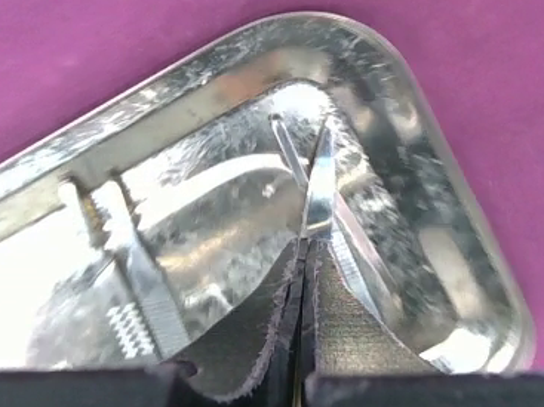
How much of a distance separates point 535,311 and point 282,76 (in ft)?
0.431

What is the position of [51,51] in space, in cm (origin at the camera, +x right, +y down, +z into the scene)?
(-5.9, -4.1, 15.8)

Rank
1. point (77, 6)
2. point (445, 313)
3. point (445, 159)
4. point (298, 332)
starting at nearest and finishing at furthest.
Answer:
point (298, 332) → point (77, 6) → point (445, 159) → point (445, 313)

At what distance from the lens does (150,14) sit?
15.4 cm

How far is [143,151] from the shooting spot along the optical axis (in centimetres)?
17.3

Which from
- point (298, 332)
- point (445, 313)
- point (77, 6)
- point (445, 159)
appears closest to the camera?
point (298, 332)

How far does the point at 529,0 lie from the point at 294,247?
0.098 m

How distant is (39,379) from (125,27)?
13.5cm

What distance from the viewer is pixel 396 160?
0.571 feet

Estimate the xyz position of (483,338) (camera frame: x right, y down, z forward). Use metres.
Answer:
(0.078, 0.050, 0.209)

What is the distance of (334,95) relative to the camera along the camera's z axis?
164mm

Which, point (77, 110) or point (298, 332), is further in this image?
point (77, 110)

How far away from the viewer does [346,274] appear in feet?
0.605

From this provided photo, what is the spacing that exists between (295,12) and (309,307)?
0.286 feet

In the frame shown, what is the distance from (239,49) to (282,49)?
0.012 meters

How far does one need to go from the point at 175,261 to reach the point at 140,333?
3.2 cm

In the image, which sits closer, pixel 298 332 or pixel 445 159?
pixel 298 332

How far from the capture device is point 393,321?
205 millimetres

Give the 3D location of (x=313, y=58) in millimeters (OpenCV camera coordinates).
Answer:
(12, -41, 159)

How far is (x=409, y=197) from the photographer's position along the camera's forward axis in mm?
181

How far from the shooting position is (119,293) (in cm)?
19.8

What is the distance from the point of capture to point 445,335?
0.685ft

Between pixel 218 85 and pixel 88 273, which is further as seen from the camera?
pixel 88 273
